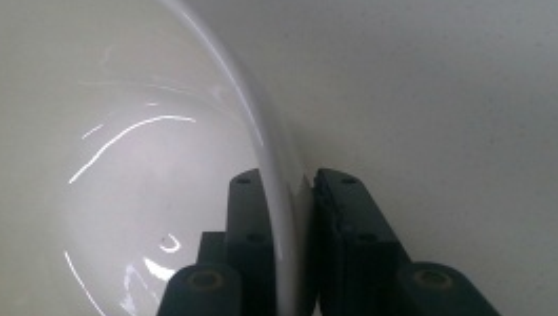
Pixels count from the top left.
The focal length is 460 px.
How far is the surface at column 426, row 295 from where the picture was taken, in meters? 0.065 metres
I want to know how far the surface at column 500, row 218 is from the camera. Give it in meters. 0.122 metres
how far away is the surface at column 377, row 13 from the camera in this shot
Give it in meters. 0.131 metres
How far off is the surface at column 424, row 102 from whoever took this picture, in meters? 0.127 metres
